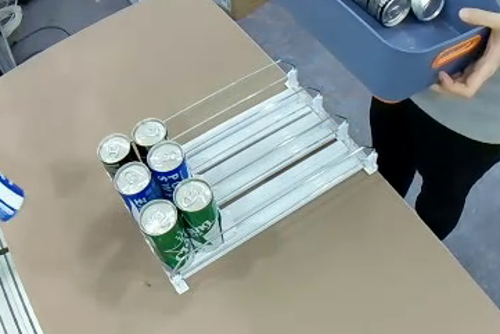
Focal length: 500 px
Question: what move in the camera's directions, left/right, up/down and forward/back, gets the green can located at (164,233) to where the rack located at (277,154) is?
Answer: right by 13.7 cm, up by 12.6 cm and forward by 21.1 cm

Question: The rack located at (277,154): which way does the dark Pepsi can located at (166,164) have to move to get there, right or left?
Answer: right

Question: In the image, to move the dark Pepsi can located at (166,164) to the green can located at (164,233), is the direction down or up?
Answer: down

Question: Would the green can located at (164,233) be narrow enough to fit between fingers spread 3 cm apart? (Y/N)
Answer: N

